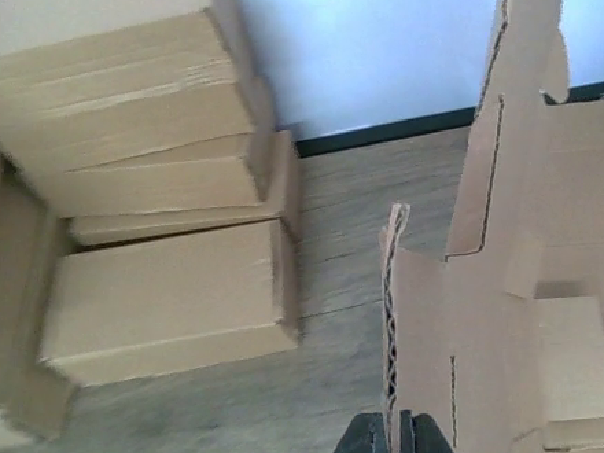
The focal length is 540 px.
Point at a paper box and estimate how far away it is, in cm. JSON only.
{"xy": [223, 172], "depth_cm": 41.2}
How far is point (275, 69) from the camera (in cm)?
48.2
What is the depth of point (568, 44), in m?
0.519
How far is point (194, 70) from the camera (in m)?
0.356
